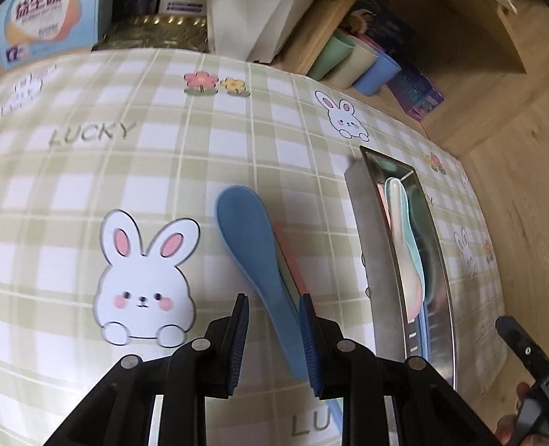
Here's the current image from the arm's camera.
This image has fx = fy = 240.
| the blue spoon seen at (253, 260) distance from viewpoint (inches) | 6.6 |
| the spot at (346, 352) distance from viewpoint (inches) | 2.7 |
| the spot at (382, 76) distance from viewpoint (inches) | 15.4 |
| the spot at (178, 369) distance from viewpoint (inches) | 2.5 |
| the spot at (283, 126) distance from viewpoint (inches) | 9.8 |
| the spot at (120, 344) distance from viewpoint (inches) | 4.5 |
